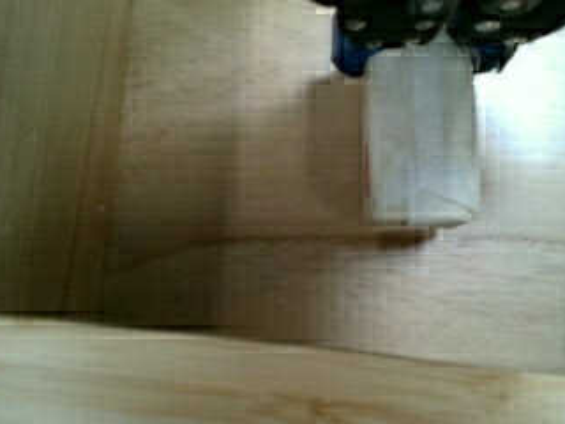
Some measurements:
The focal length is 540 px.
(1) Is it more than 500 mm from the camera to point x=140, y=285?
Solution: No.
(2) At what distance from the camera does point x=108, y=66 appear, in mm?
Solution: Roughly 187 mm.
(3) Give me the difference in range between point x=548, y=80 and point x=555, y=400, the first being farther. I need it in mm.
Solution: Roughly 101 mm.
